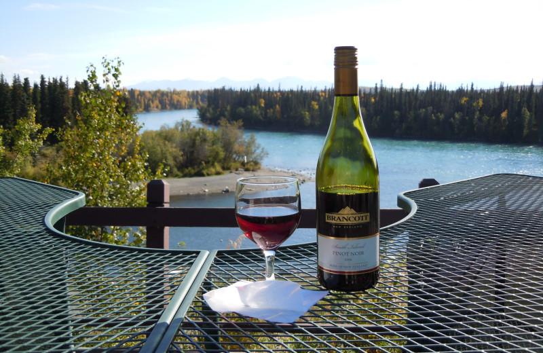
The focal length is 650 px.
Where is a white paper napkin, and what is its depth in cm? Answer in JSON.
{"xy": [265, 299], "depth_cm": 76.3}
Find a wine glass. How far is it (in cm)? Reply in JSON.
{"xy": [268, 212], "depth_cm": 83.7}
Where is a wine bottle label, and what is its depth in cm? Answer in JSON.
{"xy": [347, 232], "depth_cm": 79.2}
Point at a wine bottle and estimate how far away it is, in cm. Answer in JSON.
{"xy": [346, 189], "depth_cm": 87.2}
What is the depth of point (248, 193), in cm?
84.9
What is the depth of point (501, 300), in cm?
77.4
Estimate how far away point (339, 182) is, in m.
0.882
